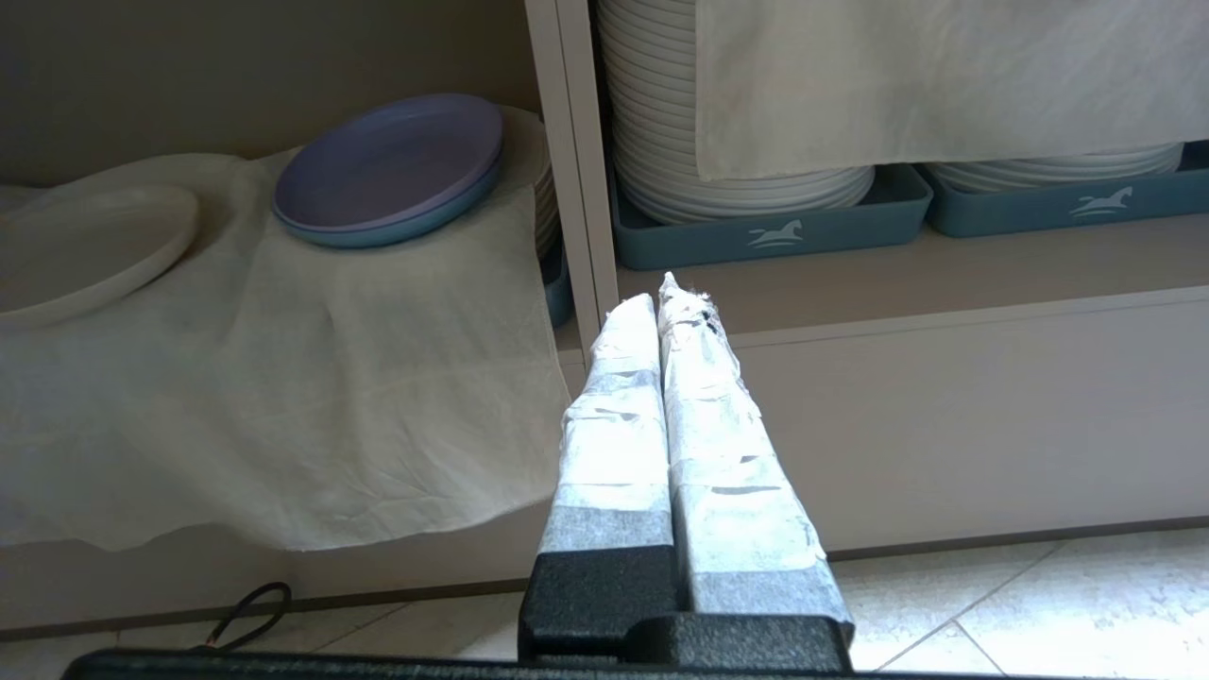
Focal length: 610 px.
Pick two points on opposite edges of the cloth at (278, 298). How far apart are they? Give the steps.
Physical span ≈ 35.8 cm
Endpoints: (275, 156), (286, 549)
Span in pixels = √((286 - 275)² + (549 - 156)²) = 393 px
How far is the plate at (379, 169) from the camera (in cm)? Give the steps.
Physical span ≈ 18.9 cm
Endpoints: (275, 211), (501, 120)
Span in pixels = √((501 - 275)² + (211 - 120)²) = 244 px
Depth = focal length × physical span / span in pixels = 610 × 18.9 / 244 = 47.2 cm
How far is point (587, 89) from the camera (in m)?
0.33
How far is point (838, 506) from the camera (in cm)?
60.1
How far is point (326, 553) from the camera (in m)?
0.63
